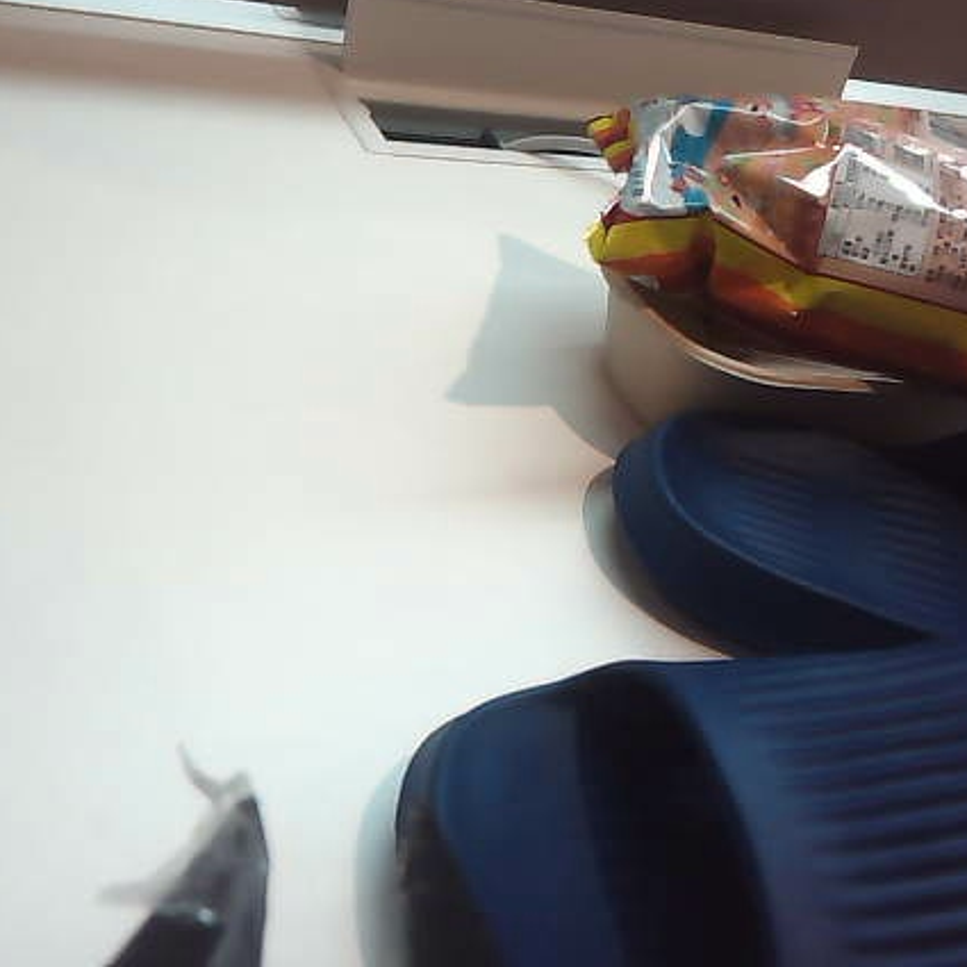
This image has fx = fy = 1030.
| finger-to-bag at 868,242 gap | 11.2 inches |
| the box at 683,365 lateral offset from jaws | 3.6 inches to the right |
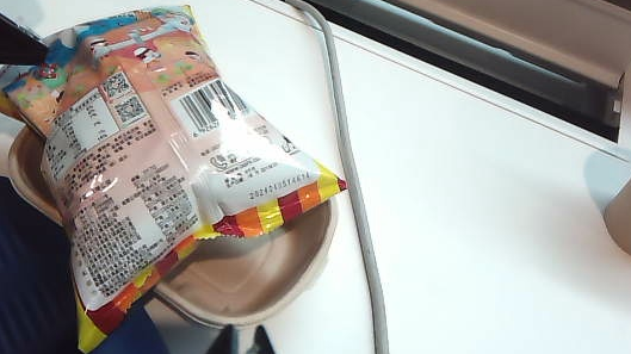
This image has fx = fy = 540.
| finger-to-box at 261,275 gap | 9.4 inches |
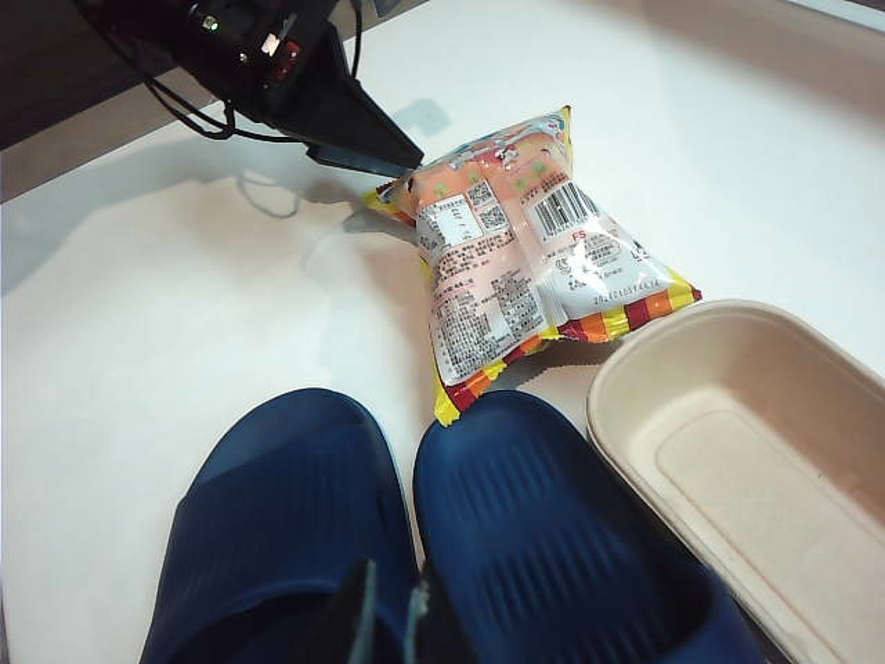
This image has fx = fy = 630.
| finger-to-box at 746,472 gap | 9.7 inches |
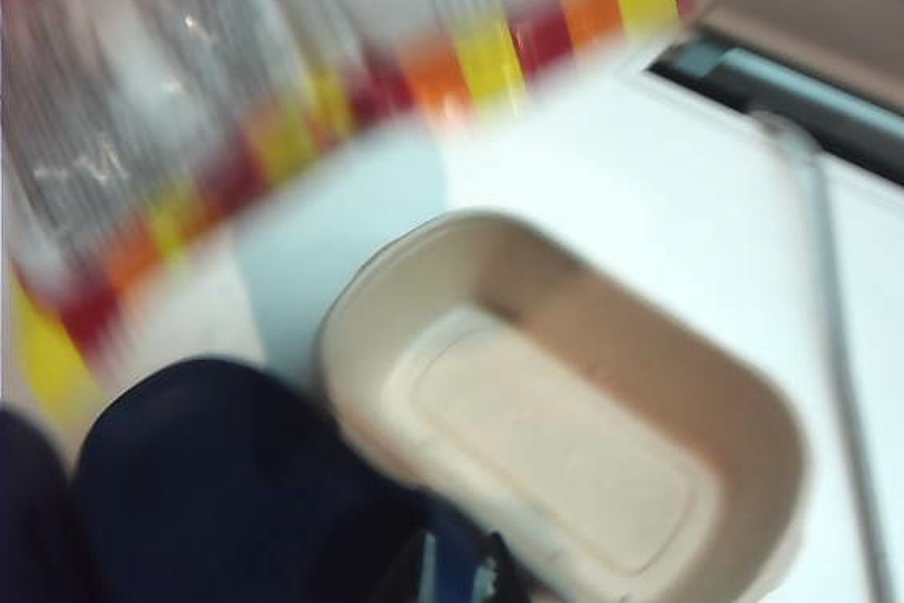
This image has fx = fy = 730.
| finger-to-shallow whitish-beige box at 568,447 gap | 8.3 inches |
